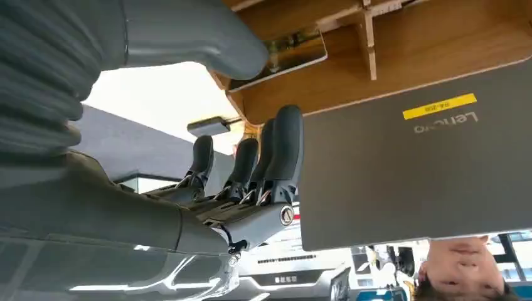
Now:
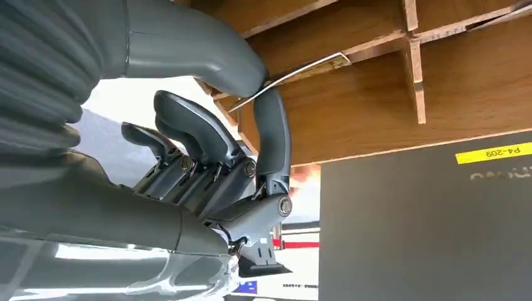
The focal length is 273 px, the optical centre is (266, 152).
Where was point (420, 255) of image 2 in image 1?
[379, 195]
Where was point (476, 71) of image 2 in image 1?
[410, 38]
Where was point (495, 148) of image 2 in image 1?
[431, 105]
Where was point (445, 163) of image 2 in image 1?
[394, 120]
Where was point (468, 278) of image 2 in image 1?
[415, 206]
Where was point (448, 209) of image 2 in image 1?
[399, 156]
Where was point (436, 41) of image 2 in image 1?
[382, 15]
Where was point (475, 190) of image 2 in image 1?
[418, 139]
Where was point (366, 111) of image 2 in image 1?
[331, 75]
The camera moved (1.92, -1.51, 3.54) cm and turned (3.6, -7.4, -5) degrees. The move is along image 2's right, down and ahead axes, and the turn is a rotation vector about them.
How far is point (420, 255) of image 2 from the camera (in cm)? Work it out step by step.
Match in image 1: (379, 195)
Lens distortion: small
With the camera's turn undone = (379, 195) rotated by (-3.6, 7.4, 5) degrees = (419, 228)
Parallax in y = 228 - 255 = -27 px
Pixels from centre = 228 - 152 = 76 px
Depth = (focal length * move down - pixels from centre * move ahead) / parallax = (273 * (-1.51) - 76 * 3.54) / (-27) = (-412.23 - 269.04) / (-27) = -681.27 / (-27) = 25.2 cm
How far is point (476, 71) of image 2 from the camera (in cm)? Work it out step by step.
Match in image 1: (410, 38)
Lens distortion: small
With the camera's turn undone = (410, 38) rotated by (-3.6, 7.4, 5) degrees = (464, 64)
Parallax in x = 464 - 476 = -12 px
Pixels from centre = 464 - 266 = 198 px
Depth = (focal length * move right - pixels from centre * move ahead) / parallax = (273 * 1.92 - 198 * 3.54) / (-12) = (524.16 - 700.92) / (-12) = -176.76 / (-12) = 14.7 cm
